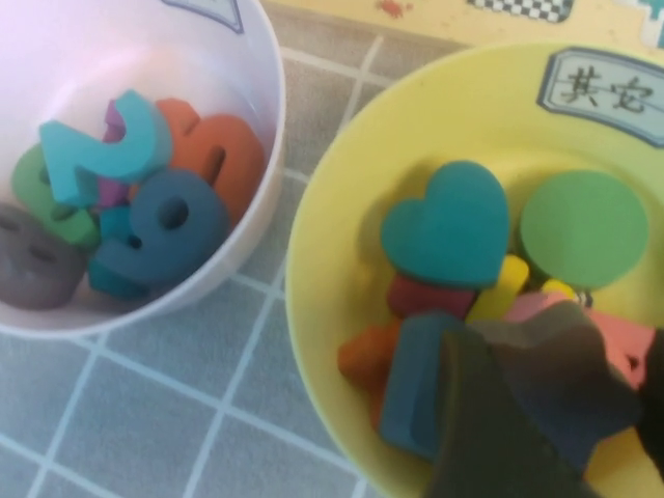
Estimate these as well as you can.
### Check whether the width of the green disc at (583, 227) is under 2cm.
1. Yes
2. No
2

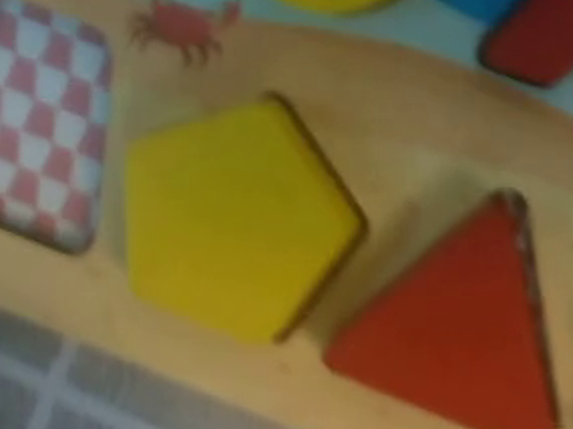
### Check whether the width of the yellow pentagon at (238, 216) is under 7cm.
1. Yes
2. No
1

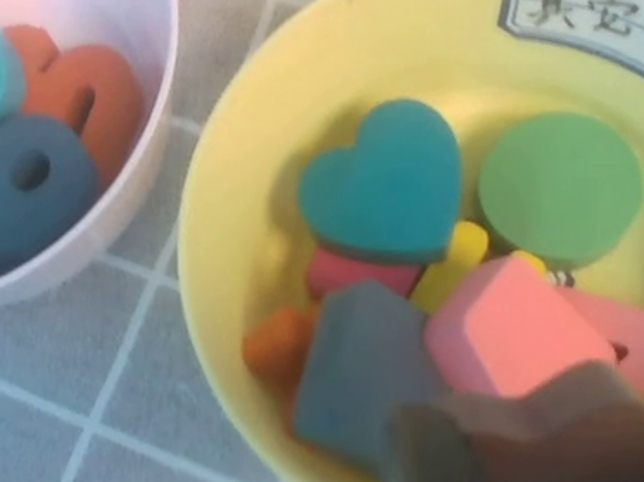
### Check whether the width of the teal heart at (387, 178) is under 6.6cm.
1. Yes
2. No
1

